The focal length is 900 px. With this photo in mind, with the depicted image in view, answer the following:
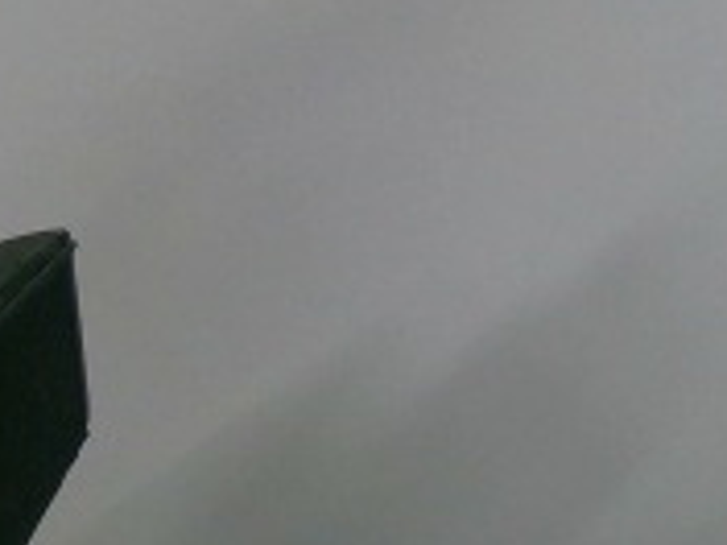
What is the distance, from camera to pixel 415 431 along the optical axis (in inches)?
5.30

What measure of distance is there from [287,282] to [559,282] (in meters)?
0.044

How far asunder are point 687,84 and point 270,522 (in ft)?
0.332

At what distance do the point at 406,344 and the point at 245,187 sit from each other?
40 mm

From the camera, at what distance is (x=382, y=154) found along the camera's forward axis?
0.508 feet

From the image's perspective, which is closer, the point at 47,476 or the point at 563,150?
the point at 47,476

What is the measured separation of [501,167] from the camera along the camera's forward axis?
5.96 inches

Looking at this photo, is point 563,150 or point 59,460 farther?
point 563,150

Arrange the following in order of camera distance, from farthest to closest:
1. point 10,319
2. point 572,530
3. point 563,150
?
point 563,150 > point 572,530 > point 10,319

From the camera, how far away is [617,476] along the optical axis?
129mm

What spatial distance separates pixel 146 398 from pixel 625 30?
10.5 centimetres

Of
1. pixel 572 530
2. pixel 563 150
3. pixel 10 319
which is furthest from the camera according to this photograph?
pixel 563 150

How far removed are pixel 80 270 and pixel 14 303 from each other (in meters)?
0.073

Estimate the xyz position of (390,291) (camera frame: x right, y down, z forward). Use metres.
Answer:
(0.004, 0.003, 0.144)

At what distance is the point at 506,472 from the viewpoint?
0.131 metres

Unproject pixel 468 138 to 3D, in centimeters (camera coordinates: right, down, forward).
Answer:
(1.8, -2.3, 15.4)

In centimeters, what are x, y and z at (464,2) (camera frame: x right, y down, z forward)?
(1.9, -5.1, 16.7)

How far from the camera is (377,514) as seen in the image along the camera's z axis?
0.428 ft

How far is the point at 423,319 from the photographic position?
14.2 centimetres

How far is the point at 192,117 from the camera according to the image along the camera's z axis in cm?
16.2

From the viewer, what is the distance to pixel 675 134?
15.1cm

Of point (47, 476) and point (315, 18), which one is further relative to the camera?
point (315, 18)

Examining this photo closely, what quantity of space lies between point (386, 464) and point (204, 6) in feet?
0.312
